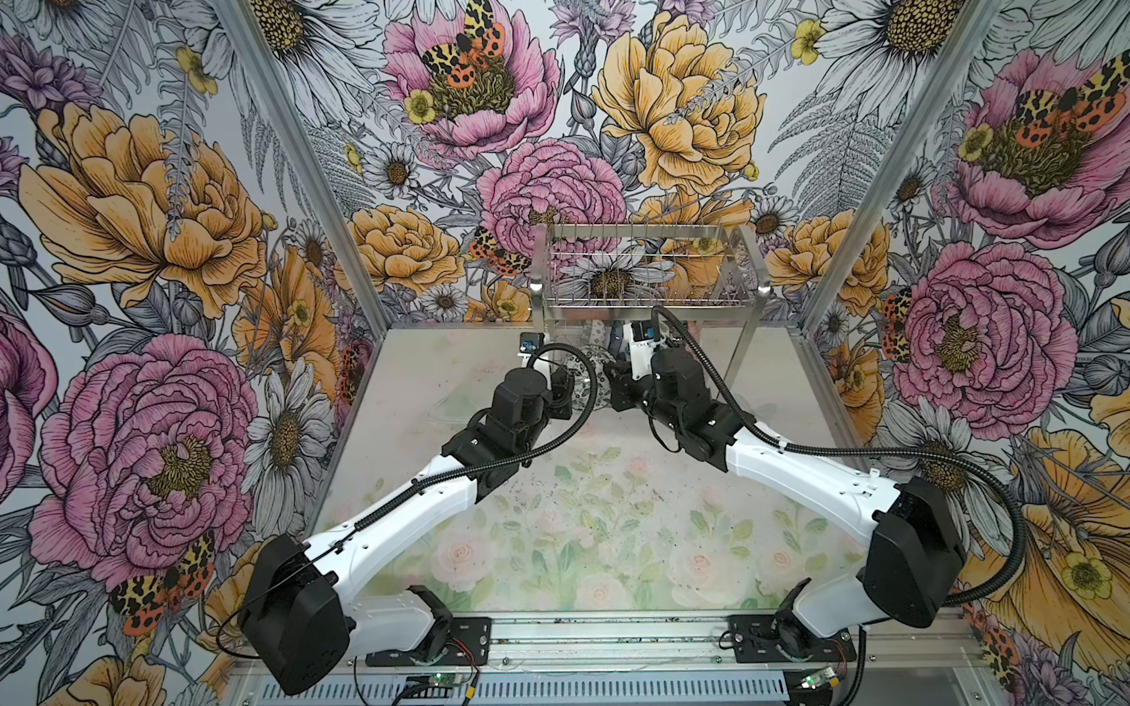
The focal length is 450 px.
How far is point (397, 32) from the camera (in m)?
0.756
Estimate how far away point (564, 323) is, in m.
1.171
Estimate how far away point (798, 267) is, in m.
1.146
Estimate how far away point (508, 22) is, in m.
0.750
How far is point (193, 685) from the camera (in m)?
0.651
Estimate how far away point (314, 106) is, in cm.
83.6
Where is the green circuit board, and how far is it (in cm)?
(438, 679), 71.5 cm
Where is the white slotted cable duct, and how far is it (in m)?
(735, 689), 0.719 m
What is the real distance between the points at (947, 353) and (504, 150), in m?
0.931
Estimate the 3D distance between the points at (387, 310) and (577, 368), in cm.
68.2
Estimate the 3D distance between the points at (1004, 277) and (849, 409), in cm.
47.0
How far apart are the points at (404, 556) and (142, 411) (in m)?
0.462
